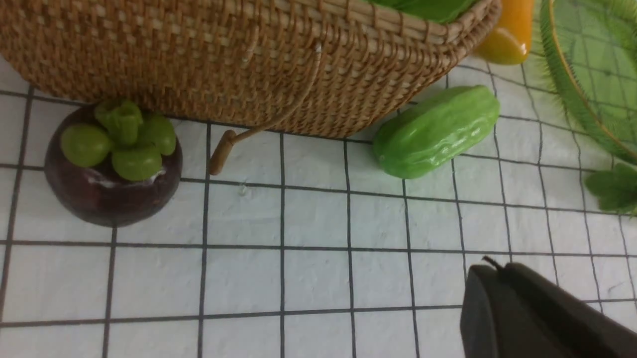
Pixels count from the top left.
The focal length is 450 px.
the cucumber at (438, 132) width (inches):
2
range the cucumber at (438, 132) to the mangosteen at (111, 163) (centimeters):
21
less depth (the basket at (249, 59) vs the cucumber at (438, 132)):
basket
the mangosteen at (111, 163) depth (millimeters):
211
